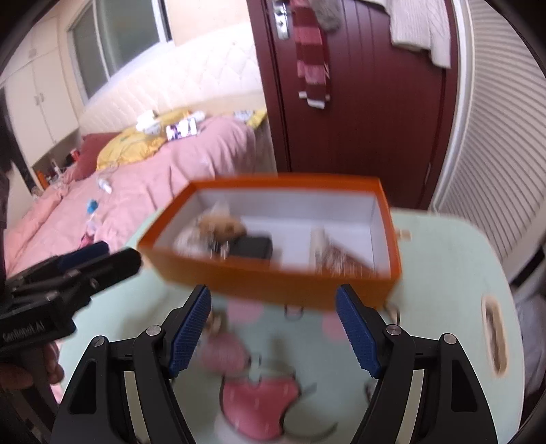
**Estimate depth: the spot at <257, 341>. (in centimetres)**
Approximately 17.0 cm

**Could you figure out which of the spot at <307, 294> and the spot at <355, 75> is farther away?**
The spot at <355, 75>

**What's the range from the camera to the spot at <224, 145> (centimetres)?**
Approximately 63.5 cm

**Which is farther away in this picture, the spot at <240, 93> or the spot at <298, 290>?**
The spot at <240, 93>

**From this vantage point, how far off is the spot at <290, 304> (centimetres)?**
Approximately 18.2 cm

